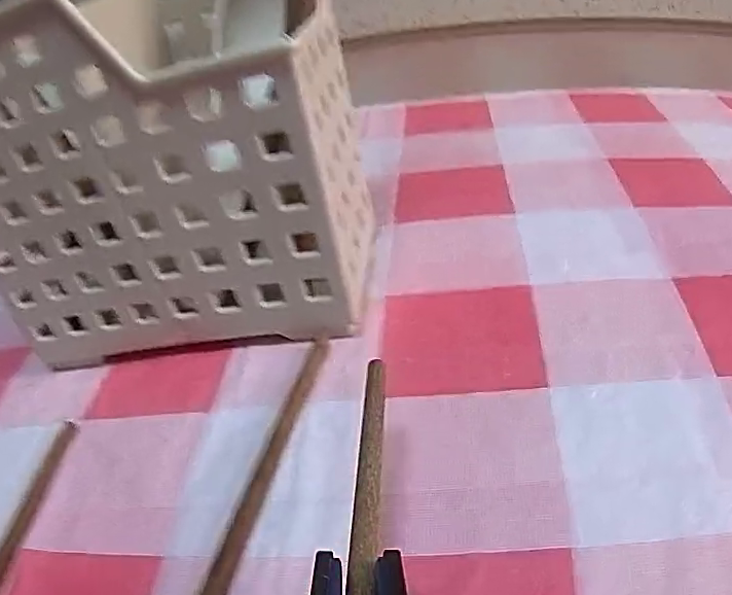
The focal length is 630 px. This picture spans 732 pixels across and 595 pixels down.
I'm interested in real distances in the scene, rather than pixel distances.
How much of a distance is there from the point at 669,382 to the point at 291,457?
0.397 ft

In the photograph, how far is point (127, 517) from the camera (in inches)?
7.00

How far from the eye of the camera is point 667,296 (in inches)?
8.59

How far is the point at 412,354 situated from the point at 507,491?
6.6 cm

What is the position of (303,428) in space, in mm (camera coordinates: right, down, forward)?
(-20, 41, 196)

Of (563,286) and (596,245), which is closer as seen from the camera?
(563,286)

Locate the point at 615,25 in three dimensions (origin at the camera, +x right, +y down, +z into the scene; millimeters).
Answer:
(170, -196, 391)

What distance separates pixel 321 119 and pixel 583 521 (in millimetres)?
140

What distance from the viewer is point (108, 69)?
171 millimetres

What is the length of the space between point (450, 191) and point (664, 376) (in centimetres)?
15.7

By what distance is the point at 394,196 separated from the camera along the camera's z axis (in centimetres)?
32.0

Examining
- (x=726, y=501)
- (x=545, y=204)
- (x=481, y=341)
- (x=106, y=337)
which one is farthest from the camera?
(x=545, y=204)

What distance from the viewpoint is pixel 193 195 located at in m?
0.197

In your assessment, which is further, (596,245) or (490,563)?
(596,245)

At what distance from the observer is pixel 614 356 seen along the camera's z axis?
0.649 ft

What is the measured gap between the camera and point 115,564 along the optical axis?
0.164 m

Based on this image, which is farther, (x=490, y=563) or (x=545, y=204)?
(x=545, y=204)

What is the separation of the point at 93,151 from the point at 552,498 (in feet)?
0.569

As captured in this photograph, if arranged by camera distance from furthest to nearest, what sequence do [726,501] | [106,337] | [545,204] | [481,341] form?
[545,204]
[106,337]
[481,341]
[726,501]

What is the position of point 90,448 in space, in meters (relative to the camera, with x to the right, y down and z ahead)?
(-0.099, 0.051, 0.208)

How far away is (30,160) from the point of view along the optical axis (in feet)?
0.637

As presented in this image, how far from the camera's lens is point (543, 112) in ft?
1.285

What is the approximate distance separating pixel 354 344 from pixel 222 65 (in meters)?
0.107
